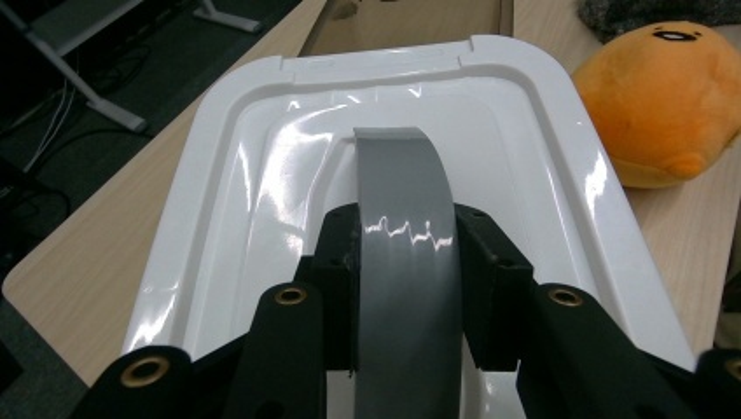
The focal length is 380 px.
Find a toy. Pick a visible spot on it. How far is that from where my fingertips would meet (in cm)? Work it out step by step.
Where the fingertips would meet: at (402, 234), depth ≈ 11.4 cm
Toy: at (657, 82), depth ≈ 27.1 cm
Forward = object depth - fingertip depth = 27.1 - 11.4 = 15.7 cm
Right of the fingertips ≈ 19.8 cm
Down from the fingertips ≈ -9.9 cm
Distance = sqrt(forward^2 + right^2 + down^2) = sqrt(15.7^2 + 19.8^2 + (-9.9)^2) = 27.1 cm
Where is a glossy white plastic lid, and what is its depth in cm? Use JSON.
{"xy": [483, 91], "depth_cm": 20.9}
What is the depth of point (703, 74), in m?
0.270
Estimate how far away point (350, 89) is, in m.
0.217
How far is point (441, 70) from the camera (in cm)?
21.1
